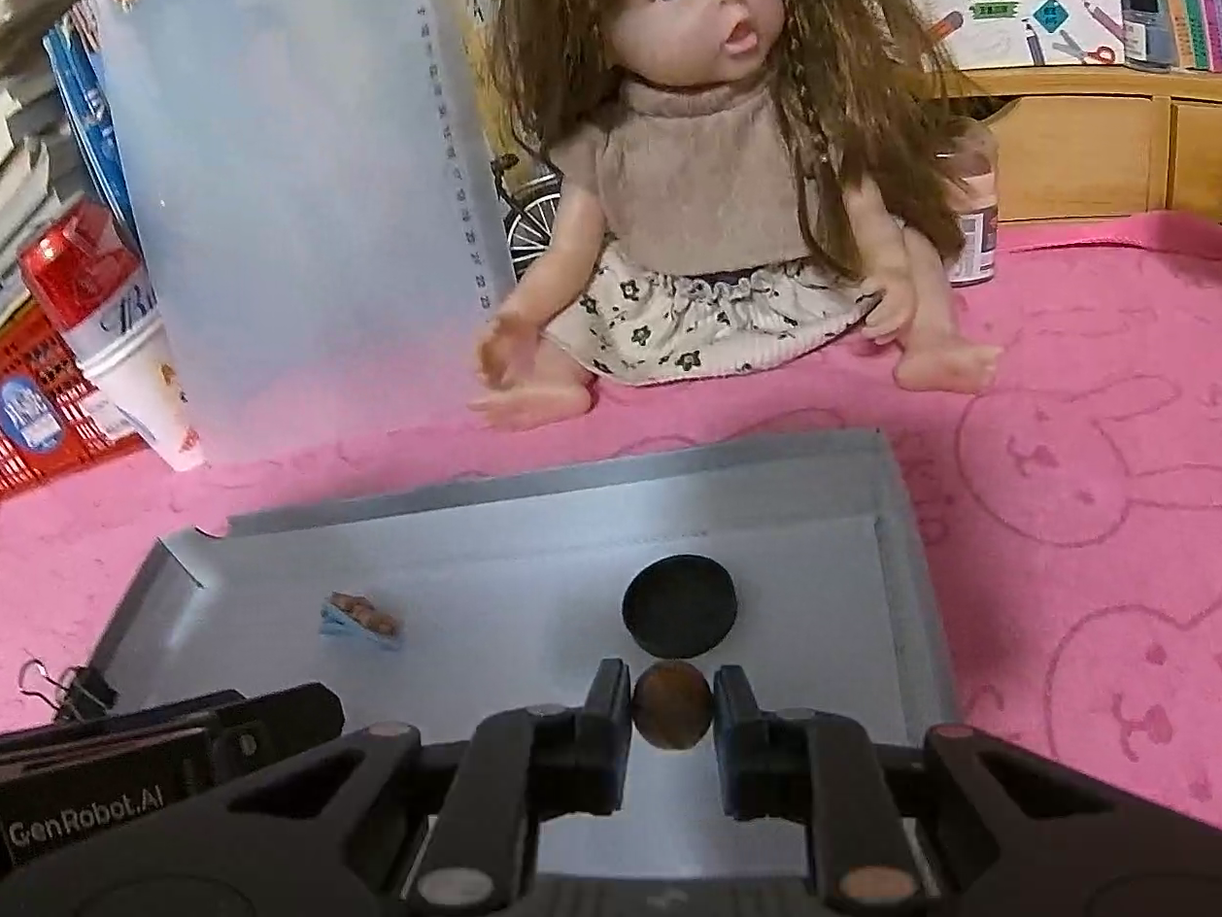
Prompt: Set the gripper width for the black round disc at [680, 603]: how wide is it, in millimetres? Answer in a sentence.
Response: I'd say 33 millimeters.

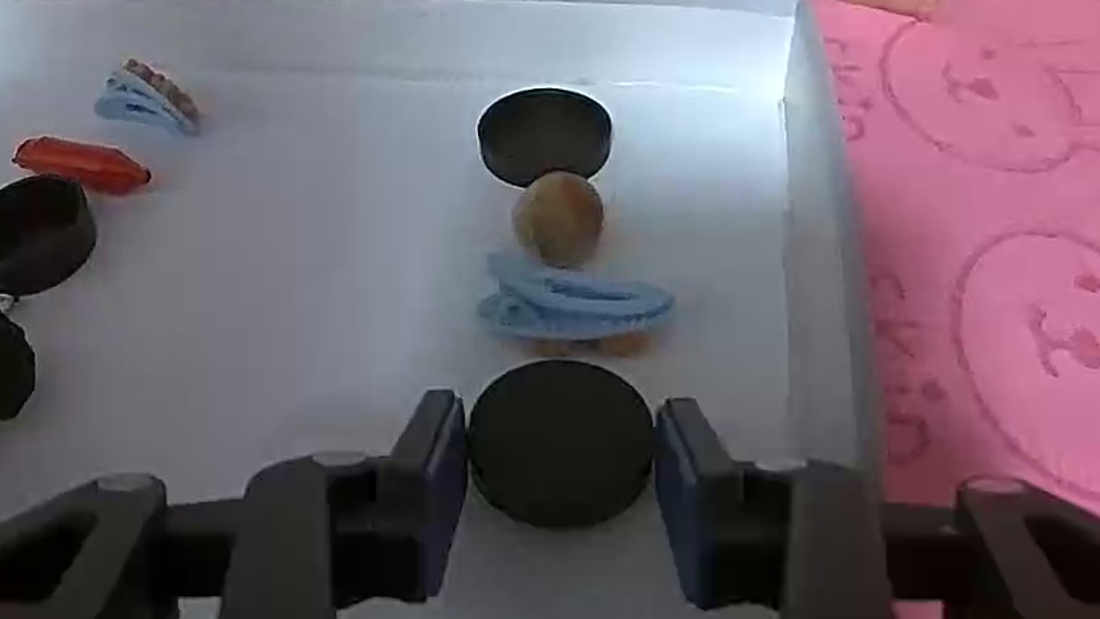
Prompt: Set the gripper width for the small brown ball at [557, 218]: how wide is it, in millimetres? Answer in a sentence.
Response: I'd say 20 millimeters.

